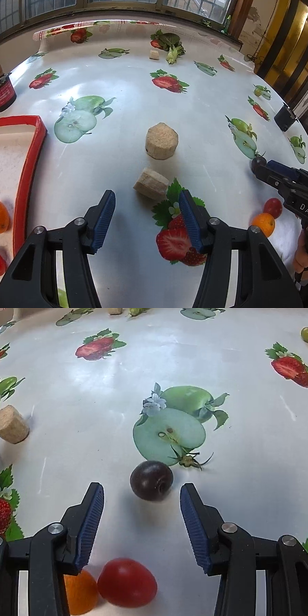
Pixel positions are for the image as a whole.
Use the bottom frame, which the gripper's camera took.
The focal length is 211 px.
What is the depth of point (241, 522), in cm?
12.4
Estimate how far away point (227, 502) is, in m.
0.134
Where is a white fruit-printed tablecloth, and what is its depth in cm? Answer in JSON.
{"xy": [204, 362], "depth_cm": 22.6}
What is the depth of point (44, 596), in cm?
4.3
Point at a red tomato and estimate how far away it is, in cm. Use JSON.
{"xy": [127, 583], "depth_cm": 9.2}
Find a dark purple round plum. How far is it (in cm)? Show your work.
Location: (151, 480)
Endpoints: (133, 471), (170, 490)
Size in pixels = √((170 - 133)² + (490 - 471)²) = 42 px
True size ≈ 2.8 cm
Depth = focal length · true size / size in pixels = 211 · 2.8 / 42 = 14.1 cm
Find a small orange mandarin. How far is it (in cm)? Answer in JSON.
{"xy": [80, 592], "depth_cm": 9.1}
